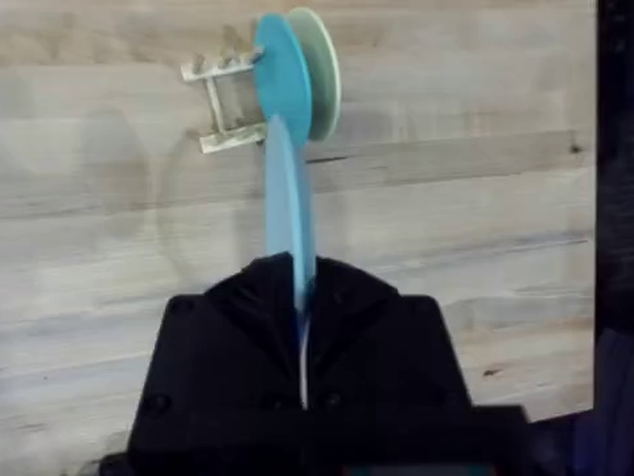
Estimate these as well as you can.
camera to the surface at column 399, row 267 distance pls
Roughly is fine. 541 mm
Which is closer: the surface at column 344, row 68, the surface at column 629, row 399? the surface at column 344, row 68
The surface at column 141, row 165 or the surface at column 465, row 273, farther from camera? the surface at column 465, row 273
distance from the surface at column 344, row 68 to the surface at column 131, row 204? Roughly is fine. 253 mm
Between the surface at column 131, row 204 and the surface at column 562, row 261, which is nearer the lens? the surface at column 131, row 204
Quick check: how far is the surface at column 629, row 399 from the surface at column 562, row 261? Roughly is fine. 846 mm
